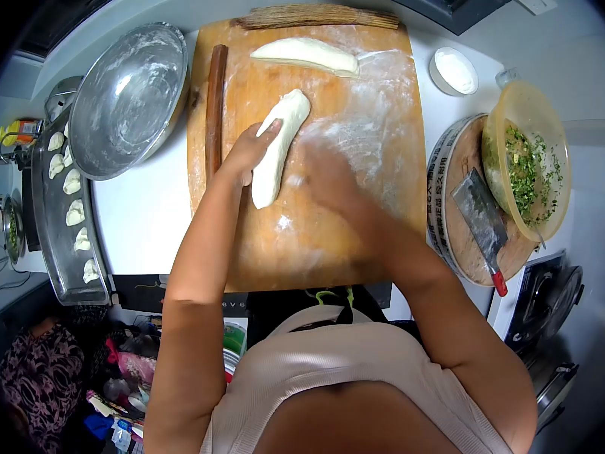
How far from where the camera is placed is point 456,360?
171 millimetres

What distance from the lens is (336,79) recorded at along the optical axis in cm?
40.7

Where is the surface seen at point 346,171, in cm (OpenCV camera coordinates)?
(7.8, -9.9, 40.7)

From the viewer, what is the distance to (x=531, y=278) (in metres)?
0.552

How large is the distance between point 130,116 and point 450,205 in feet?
2.488

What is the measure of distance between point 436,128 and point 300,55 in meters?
0.343

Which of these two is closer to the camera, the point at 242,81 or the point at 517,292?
the point at 242,81

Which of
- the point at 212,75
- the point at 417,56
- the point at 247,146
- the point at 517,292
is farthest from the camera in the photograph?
the point at 517,292

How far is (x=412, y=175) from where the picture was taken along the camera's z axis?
0.447m

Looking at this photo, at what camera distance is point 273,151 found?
365 mm

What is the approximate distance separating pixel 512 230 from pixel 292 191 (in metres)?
0.562

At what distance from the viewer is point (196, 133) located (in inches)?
16.33

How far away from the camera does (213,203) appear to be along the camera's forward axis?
0.317 meters

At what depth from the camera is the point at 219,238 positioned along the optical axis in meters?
0.315

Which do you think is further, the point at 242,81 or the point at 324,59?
the point at 242,81

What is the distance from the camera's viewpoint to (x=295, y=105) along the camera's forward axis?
1.210 feet

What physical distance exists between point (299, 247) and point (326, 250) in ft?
0.179

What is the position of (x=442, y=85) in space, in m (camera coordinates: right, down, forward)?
(0.309, -0.329, 0.388)

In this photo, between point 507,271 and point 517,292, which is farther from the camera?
point 517,292

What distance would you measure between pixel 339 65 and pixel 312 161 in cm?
20.4

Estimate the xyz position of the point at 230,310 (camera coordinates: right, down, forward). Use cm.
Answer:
(-45.5, 51.6, 135.0)

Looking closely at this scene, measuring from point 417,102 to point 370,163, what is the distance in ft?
0.620

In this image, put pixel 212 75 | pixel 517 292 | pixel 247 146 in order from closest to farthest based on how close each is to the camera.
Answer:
pixel 247 146
pixel 212 75
pixel 517 292
